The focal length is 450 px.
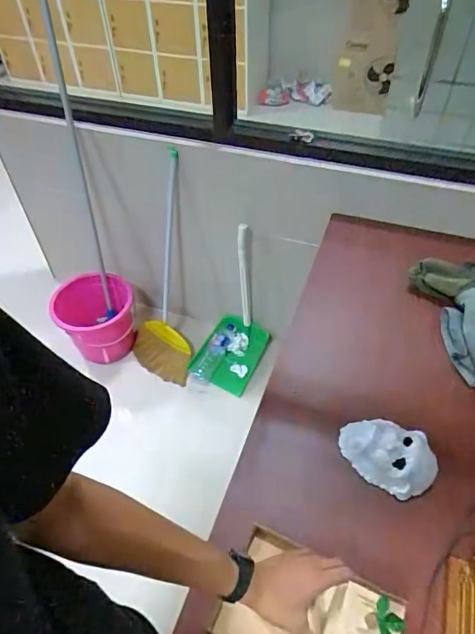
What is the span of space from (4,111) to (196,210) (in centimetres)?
83.3

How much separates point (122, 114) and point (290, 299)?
0.90 m

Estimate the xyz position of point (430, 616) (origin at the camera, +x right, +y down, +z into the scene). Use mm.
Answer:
(304, 472, 706)

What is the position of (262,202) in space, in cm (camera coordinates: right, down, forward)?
(7.9, -35.7, 140.3)

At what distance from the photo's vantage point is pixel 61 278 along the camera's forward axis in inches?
82.17

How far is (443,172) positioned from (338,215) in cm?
30.8

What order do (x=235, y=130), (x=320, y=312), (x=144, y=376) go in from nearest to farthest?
(x=235, y=130) → (x=320, y=312) → (x=144, y=376)

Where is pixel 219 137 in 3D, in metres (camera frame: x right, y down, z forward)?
(-0.053, -0.530, 1.323)

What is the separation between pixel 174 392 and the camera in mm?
1907

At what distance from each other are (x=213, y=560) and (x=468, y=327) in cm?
82.2

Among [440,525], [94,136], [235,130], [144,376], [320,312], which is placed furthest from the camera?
[144,376]

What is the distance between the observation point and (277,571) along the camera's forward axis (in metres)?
0.59

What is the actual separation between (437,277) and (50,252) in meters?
1.66

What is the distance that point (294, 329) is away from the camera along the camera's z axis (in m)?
1.85

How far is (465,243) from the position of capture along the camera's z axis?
4.479 feet

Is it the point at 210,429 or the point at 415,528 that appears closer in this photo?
the point at 415,528

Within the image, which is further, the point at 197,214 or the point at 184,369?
the point at 184,369

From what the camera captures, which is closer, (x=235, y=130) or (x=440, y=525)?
(x=440, y=525)

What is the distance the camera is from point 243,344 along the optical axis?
1908 mm

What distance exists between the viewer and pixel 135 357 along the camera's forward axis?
76.78 inches

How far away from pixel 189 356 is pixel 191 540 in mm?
1361

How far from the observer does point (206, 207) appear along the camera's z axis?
1.47 m

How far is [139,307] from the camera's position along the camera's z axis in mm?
2072
